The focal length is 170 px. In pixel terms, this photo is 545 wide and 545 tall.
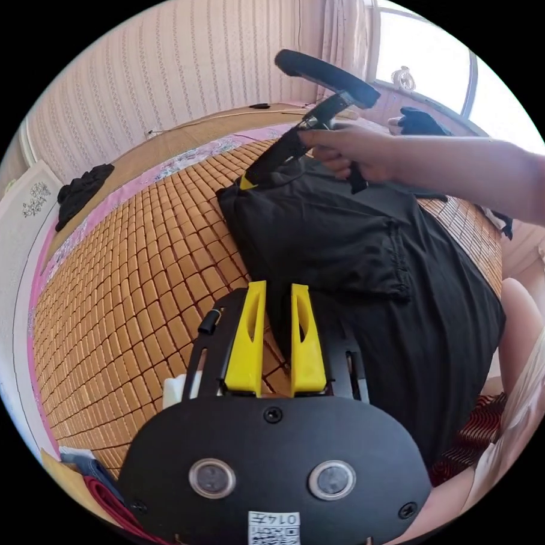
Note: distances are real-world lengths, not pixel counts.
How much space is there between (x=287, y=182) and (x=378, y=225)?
0.20m

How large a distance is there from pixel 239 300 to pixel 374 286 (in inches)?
7.04

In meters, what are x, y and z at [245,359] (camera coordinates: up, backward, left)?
(-0.038, -0.067, 0.012)

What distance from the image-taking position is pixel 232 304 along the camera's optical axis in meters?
0.10

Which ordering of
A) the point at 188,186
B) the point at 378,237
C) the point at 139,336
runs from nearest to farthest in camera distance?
the point at 139,336
the point at 378,237
the point at 188,186

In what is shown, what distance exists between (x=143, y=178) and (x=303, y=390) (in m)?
0.71

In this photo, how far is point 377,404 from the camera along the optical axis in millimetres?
126

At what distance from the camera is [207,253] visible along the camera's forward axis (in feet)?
0.80

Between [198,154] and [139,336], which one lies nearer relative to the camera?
[139,336]

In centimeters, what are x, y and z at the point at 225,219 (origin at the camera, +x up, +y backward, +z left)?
(9.1, -27.6, 8.0)

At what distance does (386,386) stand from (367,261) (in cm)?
16.6

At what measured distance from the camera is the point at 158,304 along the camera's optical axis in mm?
204

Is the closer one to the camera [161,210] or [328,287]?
[328,287]

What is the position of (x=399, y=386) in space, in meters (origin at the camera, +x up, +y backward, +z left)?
(-0.129, -0.130, -0.146)

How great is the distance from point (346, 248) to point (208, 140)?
2.341ft

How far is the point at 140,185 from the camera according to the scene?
0.41 metres

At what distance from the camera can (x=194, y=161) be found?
44.4 cm

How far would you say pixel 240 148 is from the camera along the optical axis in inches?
17.96

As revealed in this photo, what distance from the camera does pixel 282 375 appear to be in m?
0.16

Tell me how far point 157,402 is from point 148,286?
164 mm

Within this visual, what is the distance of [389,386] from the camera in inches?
5.26

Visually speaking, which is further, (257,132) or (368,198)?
(257,132)

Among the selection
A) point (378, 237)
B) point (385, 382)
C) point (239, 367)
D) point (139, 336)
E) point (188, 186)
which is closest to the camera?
point (239, 367)
